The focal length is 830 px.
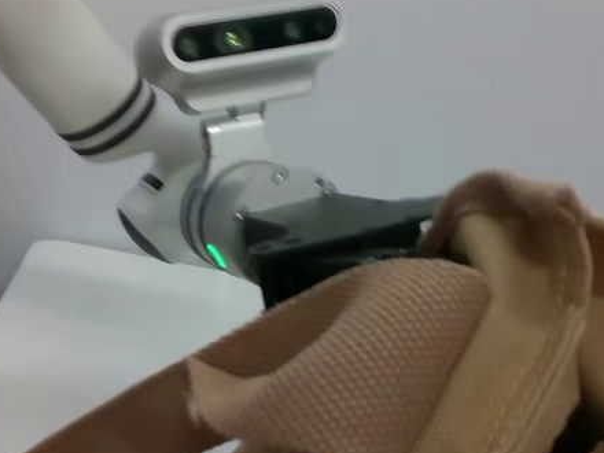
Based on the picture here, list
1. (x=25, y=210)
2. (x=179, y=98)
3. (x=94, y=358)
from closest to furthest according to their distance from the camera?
(x=179, y=98) → (x=94, y=358) → (x=25, y=210)

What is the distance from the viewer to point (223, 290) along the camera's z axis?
2.740ft

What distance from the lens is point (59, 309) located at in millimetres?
730

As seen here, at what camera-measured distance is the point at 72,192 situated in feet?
2.652

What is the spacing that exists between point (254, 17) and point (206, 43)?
24 mm

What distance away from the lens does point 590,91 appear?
85.7 centimetres

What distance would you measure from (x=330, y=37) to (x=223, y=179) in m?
0.074

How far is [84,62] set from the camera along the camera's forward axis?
1.340 feet

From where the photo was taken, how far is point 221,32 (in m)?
0.331

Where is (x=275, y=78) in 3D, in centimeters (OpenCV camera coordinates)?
(-1.1, -6.2, 35.4)

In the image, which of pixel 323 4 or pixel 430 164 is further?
pixel 430 164

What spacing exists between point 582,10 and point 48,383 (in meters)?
0.603

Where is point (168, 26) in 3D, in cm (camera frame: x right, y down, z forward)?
(-5.1, -7.6, 32.1)

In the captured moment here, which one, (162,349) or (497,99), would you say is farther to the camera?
(497,99)

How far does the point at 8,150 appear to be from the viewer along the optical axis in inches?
31.02

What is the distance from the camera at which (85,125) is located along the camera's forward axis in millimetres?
416

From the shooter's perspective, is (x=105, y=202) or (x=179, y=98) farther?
(x=105, y=202)

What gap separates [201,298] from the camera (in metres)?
0.810

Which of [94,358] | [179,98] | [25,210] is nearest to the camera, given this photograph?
[179,98]

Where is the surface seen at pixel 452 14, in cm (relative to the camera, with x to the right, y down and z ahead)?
(14.6, -20.6, 81.6)

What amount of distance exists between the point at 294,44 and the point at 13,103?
0.502 metres

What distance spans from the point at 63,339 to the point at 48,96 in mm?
330

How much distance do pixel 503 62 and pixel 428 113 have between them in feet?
0.287
